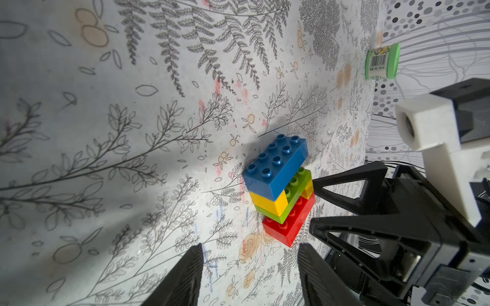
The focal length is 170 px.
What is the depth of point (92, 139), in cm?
8.0
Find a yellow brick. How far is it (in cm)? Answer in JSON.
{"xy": [274, 206], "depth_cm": 14.8}
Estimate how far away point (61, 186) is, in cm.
7.5
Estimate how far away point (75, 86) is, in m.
0.07
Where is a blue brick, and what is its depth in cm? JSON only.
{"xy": [268, 175], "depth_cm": 14.1}
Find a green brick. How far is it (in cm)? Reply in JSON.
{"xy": [296, 185], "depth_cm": 17.3}
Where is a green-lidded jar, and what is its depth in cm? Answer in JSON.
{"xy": [383, 58], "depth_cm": 36.9}
